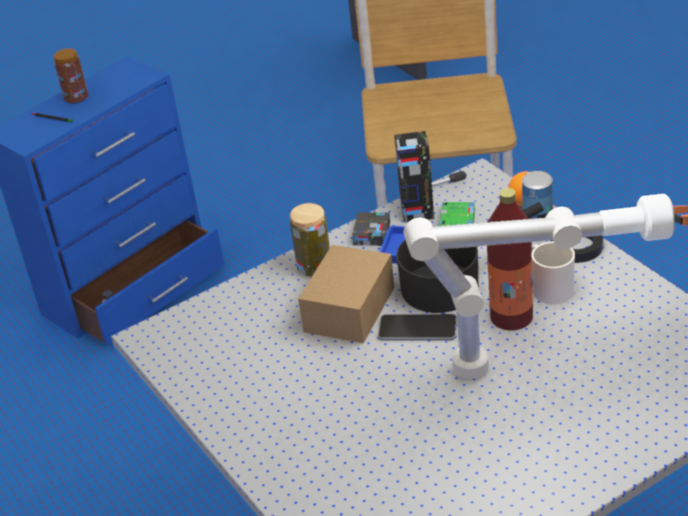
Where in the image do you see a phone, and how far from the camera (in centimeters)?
(417, 327), 273.5 centimeters

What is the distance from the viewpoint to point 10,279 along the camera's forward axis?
14.322 feet

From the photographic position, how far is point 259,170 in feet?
15.497

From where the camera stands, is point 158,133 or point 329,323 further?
point 158,133

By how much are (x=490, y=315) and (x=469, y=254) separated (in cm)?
16.9

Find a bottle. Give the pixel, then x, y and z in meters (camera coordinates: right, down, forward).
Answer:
(510, 272), at (0.325, 0.028, 2.617)

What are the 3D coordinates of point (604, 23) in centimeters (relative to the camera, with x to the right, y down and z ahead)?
(103.0, -92.8, 530.1)

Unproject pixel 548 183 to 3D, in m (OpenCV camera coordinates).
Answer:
(0.441, -0.161, 2.891)

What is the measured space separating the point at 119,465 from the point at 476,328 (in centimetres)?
145.9

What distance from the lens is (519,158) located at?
15.144 feet

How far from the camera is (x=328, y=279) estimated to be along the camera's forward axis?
9.031ft

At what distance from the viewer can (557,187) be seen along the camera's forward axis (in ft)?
14.624

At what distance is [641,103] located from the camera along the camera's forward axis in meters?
4.812

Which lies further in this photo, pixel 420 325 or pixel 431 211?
pixel 431 211

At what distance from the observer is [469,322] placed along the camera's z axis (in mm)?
2534

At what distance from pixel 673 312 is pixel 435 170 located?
198.4cm

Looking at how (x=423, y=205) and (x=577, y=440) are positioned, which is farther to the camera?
(x=423, y=205)

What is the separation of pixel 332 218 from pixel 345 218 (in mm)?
44

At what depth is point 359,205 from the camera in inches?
176.85
